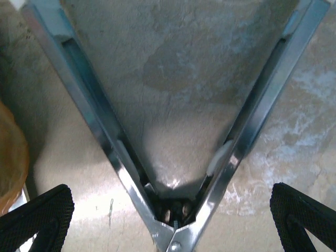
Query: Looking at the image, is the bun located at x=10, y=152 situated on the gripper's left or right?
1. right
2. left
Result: 2
